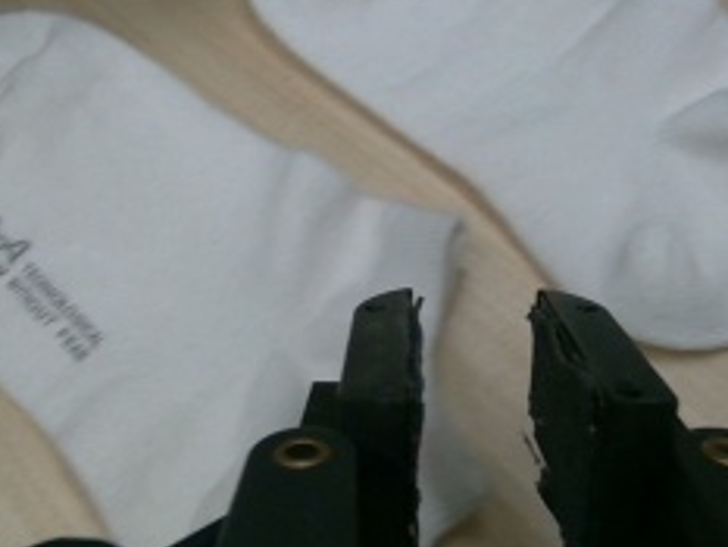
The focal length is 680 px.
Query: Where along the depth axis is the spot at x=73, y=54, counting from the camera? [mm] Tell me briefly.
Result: The spot at x=73, y=54 lies at roughly 194 millimetres from the camera.
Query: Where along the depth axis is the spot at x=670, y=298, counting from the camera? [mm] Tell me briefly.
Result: The spot at x=670, y=298 lies at roughly 140 millimetres from the camera.
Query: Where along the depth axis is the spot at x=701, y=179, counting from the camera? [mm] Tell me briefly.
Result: The spot at x=701, y=179 lies at roughly 155 millimetres from the camera.
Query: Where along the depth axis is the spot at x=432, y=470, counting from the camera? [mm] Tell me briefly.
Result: The spot at x=432, y=470 lies at roughly 128 millimetres from the camera.
